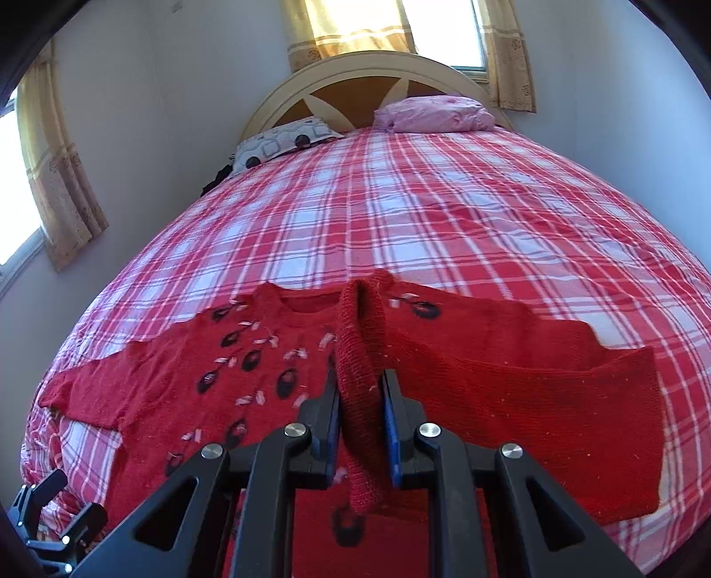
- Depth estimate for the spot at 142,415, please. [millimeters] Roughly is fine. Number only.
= 215
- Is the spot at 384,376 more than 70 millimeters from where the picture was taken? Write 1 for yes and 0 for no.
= 1
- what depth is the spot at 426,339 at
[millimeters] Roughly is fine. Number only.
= 216
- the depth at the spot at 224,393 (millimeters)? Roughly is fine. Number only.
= 223
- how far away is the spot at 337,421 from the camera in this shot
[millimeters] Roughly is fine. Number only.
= 89
